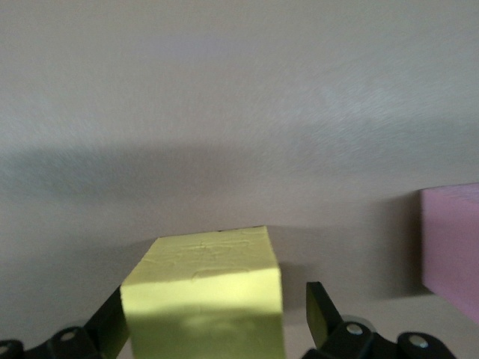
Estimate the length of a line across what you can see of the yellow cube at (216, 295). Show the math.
Real span ≈ 6.2 cm
Edges: (121, 300), (281, 292)
Apparent span = sqrt((281 - 121)^2 + (300 - 292)^2) = 160 px
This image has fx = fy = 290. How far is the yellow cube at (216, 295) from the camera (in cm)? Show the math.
Distance from the camera = focal length * real span / apparent span = 290 * 6.2 / 160 = 11.2 cm
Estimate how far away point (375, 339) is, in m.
0.10
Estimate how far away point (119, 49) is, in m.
0.16
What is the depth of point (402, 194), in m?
0.17
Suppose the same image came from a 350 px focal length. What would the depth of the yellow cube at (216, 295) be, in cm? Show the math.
Distance from the camera = focal length * real span / apparent span = 350 * 6.2 / 160 = 13.6 cm
